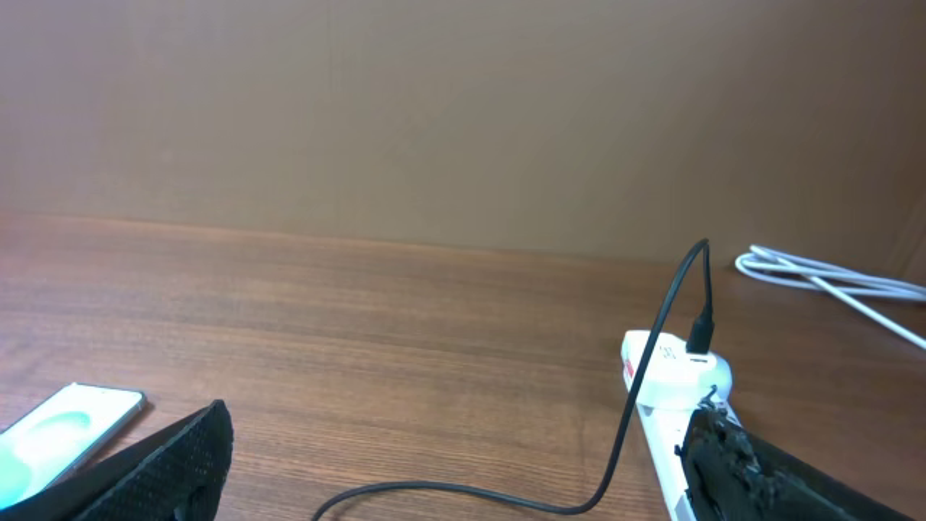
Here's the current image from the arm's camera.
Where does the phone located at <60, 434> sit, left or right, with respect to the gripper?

left

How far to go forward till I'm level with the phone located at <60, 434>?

about 6.3 in

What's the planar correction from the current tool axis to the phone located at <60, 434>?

left 10.6 in and down 6.5 in

